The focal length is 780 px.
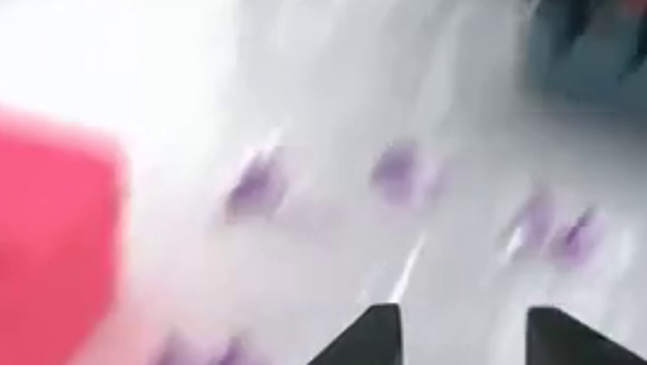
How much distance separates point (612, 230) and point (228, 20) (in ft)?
0.956

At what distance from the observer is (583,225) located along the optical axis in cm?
38.9

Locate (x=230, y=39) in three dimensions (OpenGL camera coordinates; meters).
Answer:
(-0.059, 0.093, -0.516)

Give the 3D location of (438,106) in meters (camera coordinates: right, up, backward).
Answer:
(0.070, 0.046, -0.466)

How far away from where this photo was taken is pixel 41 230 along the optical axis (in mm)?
365

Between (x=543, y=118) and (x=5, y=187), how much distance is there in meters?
0.295

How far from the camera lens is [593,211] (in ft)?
1.303

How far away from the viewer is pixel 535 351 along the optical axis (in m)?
0.094

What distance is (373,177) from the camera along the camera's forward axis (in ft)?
1.356

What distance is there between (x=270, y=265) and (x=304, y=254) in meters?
0.017

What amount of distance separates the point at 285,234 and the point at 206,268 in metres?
0.042

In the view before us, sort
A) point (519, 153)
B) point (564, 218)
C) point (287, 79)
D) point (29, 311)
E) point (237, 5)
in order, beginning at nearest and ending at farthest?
point (29, 311), point (564, 218), point (519, 153), point (287, 79), point (237, 5)

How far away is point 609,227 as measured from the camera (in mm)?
388

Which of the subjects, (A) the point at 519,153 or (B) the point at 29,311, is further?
(A) the point at 519,153

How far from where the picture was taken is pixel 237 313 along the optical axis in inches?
13.46

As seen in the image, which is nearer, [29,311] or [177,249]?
[29,311]

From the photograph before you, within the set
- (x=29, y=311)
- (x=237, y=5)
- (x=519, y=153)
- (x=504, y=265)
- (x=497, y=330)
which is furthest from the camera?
(x=237, y=5)

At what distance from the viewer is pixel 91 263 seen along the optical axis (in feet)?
1.040

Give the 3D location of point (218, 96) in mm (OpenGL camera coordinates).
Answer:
(-61, 50, -468)

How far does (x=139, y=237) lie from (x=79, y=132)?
0.093 meters

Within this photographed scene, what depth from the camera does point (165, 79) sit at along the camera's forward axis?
1.574ft

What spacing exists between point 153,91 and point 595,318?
0.281 metres

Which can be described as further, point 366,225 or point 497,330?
point 366,225
